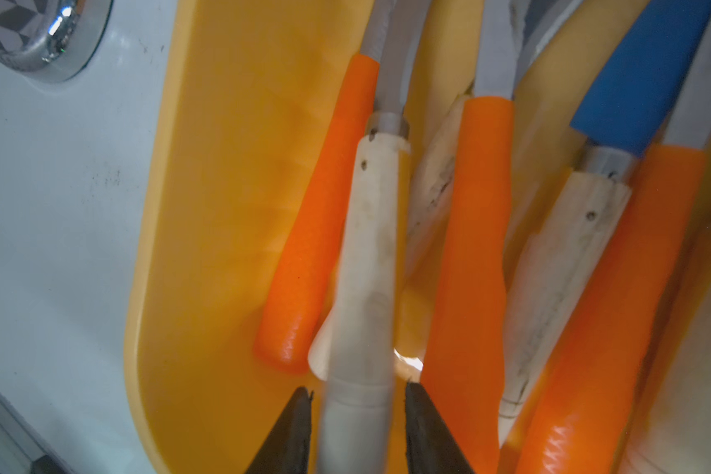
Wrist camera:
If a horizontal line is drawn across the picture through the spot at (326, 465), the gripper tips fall above it.
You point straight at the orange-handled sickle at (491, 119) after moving 4.7 centimeters right and 7.9 centimeters up.
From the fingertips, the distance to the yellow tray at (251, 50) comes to 11.4 centimeters.
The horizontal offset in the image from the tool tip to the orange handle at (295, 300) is 2.2 centimeters left.
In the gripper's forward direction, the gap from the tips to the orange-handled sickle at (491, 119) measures 3.4 centimeters.
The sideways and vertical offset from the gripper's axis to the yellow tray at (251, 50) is 3.2 centimeters left and 9.8 centimeters up.
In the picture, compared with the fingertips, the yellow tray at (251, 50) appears higher.
